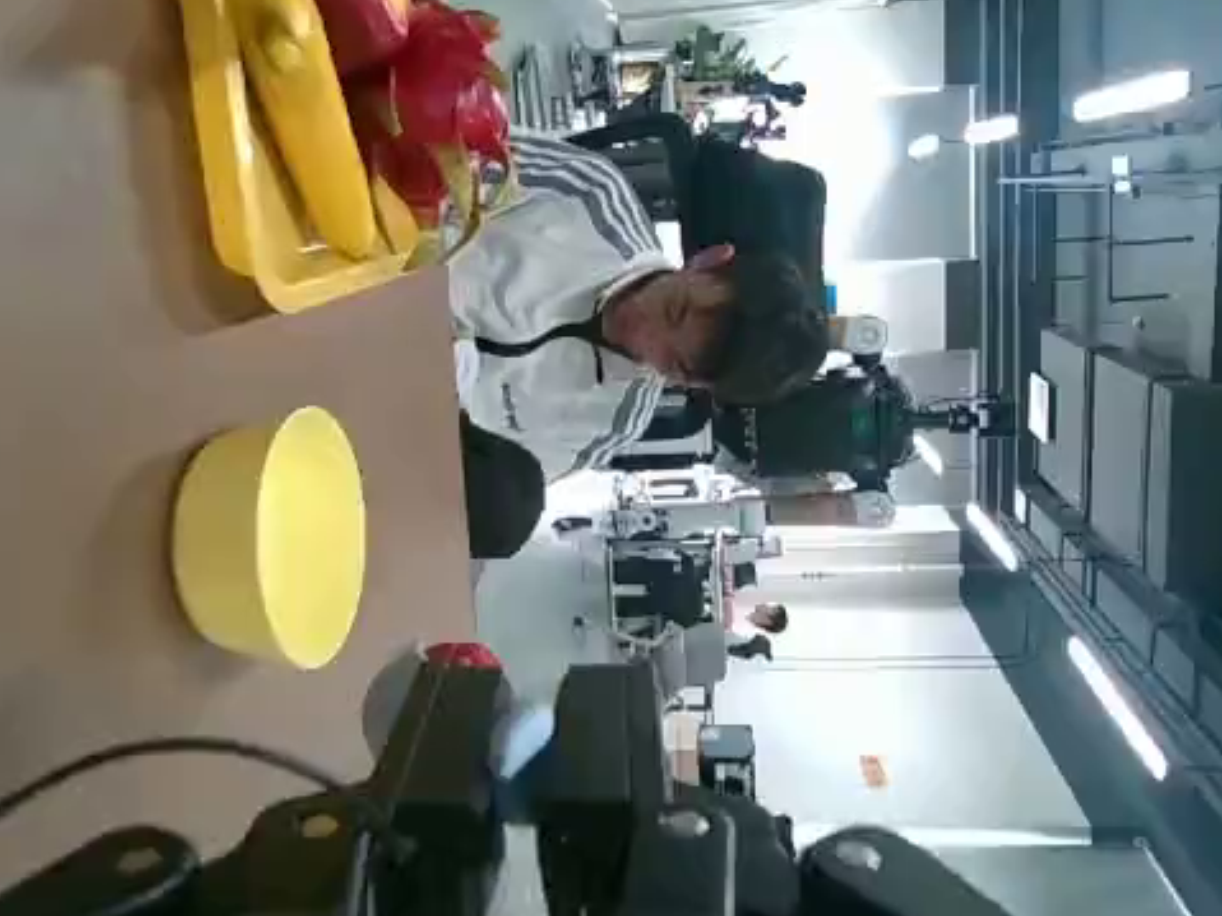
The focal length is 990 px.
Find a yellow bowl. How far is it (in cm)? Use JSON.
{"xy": [281, 514], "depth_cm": 49.4}
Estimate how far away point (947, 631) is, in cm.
653.7
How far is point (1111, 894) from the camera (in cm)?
547.9
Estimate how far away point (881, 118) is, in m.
6.347
